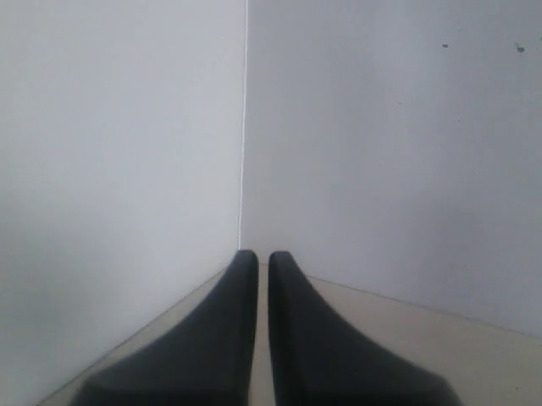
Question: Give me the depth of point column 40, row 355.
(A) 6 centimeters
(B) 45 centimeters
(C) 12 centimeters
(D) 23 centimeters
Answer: (B) 45 centimeters

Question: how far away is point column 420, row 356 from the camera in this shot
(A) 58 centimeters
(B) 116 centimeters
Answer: (A) 58 centimeters

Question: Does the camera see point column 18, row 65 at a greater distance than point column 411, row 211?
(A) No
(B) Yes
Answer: (A) No

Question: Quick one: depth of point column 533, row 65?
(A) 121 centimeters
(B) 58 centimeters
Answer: (B) 58 centimeters

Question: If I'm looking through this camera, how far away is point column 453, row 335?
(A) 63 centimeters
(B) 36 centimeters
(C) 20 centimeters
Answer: (A) 63 centimeters

